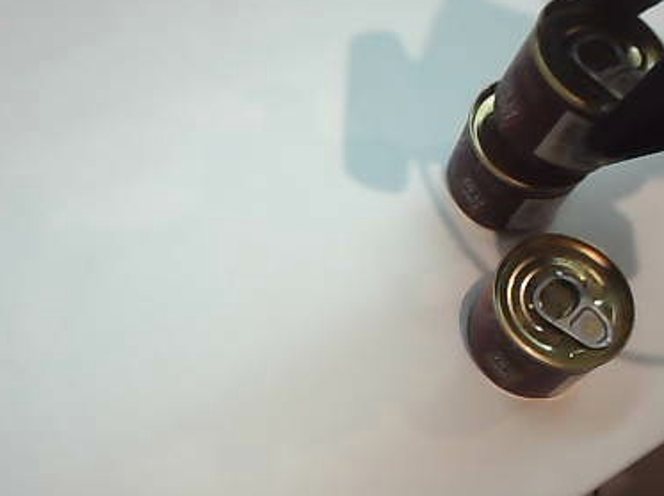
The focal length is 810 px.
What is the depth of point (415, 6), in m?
0.385
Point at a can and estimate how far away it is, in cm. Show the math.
Pixel: (552, 315)
Opposite edges: (488, 377), (608, 258)
Size in pixels = sqrt((608 - 488)^2 + (377 - 258)^2) = 169 px
True size ≈ 6.3 cm
Depth = focal length * true size / size in pixels = 810 * 6.3 / 169 = 30.2 cm
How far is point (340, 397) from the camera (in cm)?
30.3
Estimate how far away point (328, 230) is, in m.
0.330
